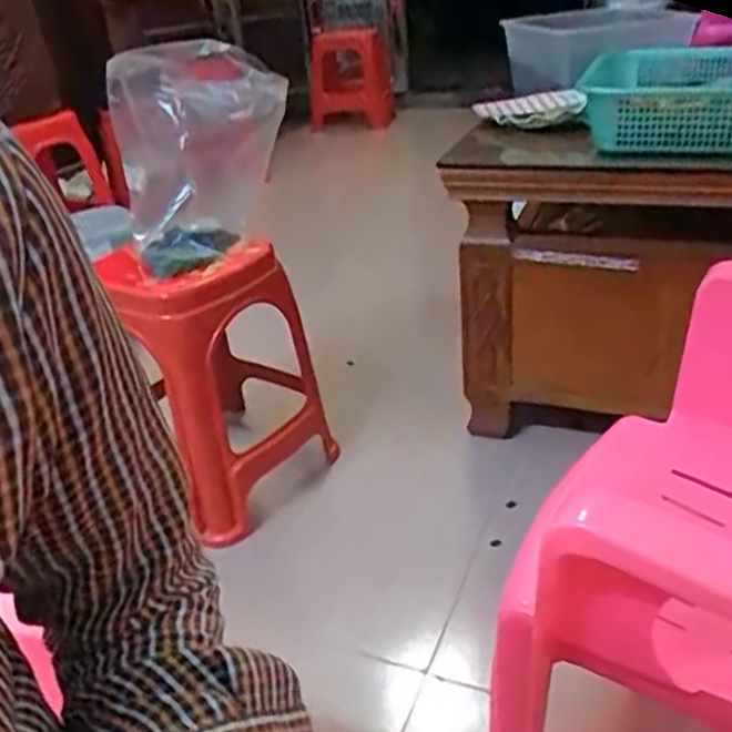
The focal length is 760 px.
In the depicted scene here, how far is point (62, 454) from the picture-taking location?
280 millimetres

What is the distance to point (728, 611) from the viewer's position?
0.46m

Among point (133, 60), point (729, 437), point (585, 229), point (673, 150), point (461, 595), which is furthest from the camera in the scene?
point (461, 595)

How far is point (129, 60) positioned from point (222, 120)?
0.16m

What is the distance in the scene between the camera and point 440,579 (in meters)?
1.49

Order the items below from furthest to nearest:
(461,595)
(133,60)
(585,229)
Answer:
(461,595)
(585,229)
(133,60)

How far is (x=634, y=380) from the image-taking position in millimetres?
1146

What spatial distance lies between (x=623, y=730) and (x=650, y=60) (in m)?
0.84

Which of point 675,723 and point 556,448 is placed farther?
point 556,448

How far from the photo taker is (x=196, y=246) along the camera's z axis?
3.703 ft

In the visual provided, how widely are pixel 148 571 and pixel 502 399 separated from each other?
1.07 meters

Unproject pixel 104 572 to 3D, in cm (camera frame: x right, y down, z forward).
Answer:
(-11.2, 8.9, 32.5)

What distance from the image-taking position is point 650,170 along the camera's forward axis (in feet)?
3.24

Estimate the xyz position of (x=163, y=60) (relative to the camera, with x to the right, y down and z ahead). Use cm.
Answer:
(-29.1, -44.0, 109.3)

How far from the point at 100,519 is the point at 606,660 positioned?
46.2 cm

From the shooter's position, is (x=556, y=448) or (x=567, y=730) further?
(x=556, y=448)

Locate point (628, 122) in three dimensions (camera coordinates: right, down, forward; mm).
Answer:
(334, -310, 966)

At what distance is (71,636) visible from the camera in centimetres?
35.9

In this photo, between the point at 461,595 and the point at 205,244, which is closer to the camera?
the point at 205,244

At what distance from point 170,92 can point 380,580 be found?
40.42 inches

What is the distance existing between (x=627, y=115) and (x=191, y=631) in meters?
0.86

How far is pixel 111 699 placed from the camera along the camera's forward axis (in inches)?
13.16

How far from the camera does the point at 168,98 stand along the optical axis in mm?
1107
